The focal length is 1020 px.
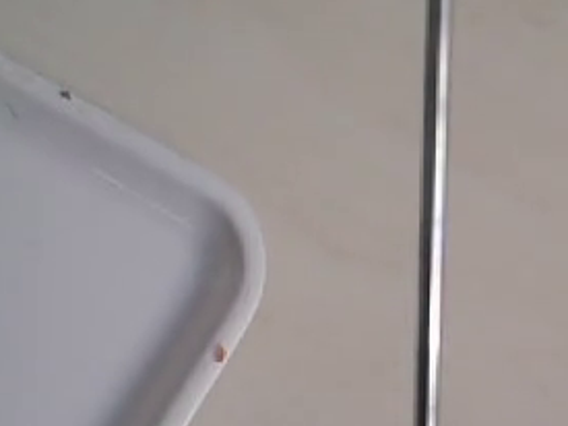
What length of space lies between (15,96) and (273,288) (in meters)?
0.087

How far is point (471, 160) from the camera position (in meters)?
0.302

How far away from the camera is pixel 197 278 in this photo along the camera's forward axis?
0.924ft

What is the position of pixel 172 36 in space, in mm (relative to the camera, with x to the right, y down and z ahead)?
(-32, -51, 308)

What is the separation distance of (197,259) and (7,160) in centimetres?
5.7

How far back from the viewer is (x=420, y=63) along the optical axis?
1.022 feet

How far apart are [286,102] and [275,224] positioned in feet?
0.125

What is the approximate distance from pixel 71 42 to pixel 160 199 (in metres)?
0.054

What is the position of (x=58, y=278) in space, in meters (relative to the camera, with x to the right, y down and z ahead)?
(-0.059, 0.018, 0.280)

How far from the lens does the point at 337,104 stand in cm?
30.5

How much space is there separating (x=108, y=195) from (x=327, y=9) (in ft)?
0.288

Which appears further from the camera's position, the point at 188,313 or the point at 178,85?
the point at 178,85

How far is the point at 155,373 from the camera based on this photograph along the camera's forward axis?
27.2 centimetres

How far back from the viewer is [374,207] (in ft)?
0.966

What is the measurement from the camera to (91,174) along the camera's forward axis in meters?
0.290

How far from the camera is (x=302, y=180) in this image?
0.970 ft

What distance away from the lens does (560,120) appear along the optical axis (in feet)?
1.011

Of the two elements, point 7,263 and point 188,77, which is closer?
point 7,263

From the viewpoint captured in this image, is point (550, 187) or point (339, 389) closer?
point (339, 389)

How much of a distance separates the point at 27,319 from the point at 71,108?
58 mm

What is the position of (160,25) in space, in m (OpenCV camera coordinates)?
(-0.035, -0.054, 0.309)
